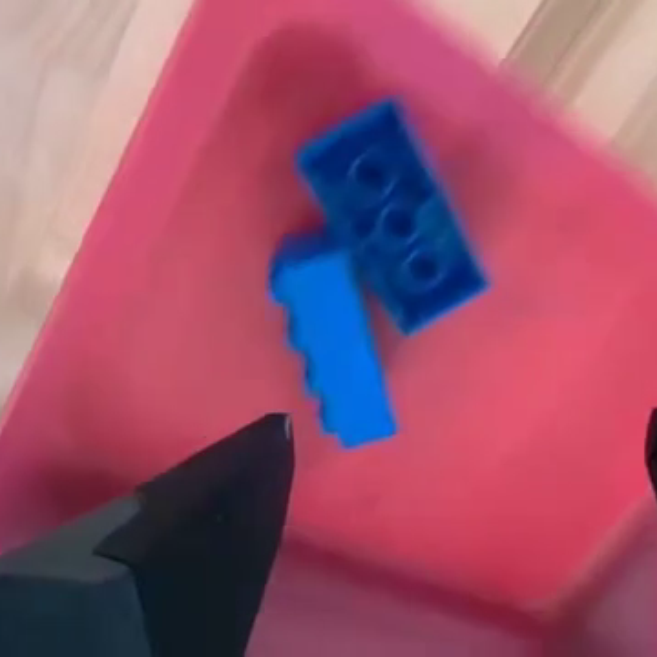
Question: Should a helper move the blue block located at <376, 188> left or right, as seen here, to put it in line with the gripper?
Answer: right

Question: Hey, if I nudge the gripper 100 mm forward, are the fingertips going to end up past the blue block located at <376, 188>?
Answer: yes

